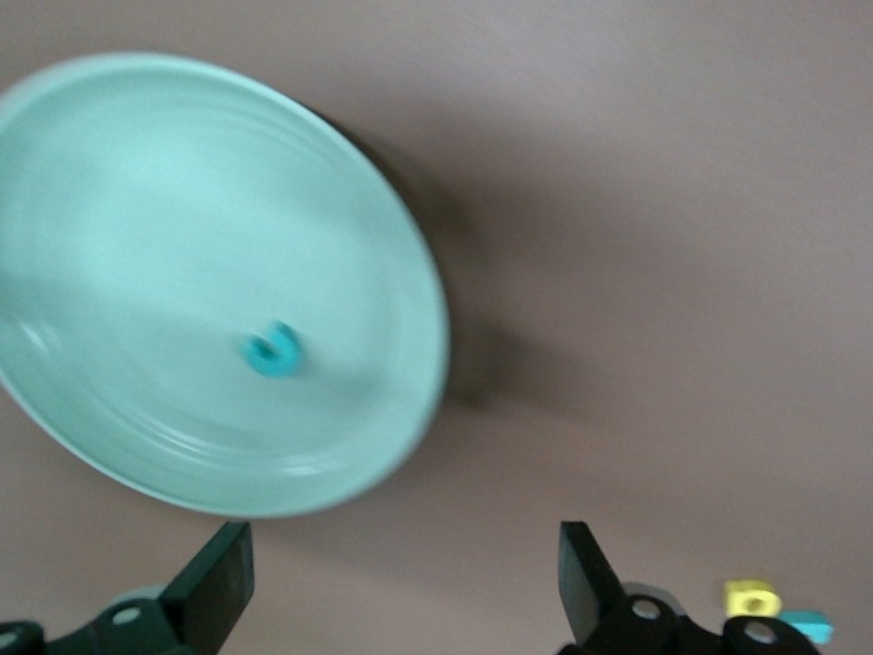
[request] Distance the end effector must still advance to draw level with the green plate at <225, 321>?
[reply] 0.078 metres
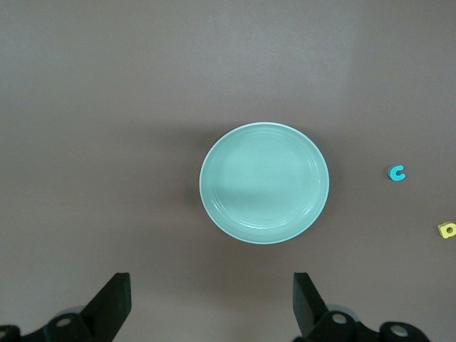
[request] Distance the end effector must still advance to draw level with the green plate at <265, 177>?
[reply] 0.281 metres
